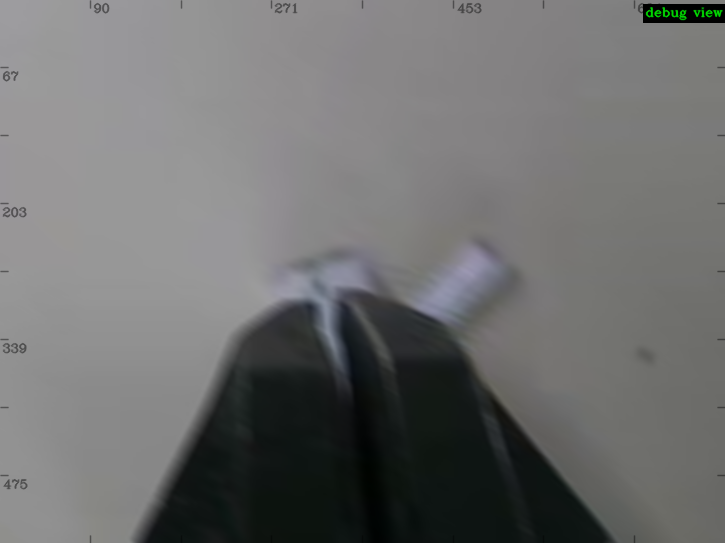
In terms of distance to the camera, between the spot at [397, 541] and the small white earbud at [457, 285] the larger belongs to the small white earbud at [457, 285].
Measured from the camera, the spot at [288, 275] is 119 mm away.
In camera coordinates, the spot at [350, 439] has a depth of 75 mm.
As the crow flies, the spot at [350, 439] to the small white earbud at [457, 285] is 44 mm.
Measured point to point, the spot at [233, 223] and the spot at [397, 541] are 61 mm apart.
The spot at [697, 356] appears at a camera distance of 114 mm.
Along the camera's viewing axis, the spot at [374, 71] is 116 mm out.
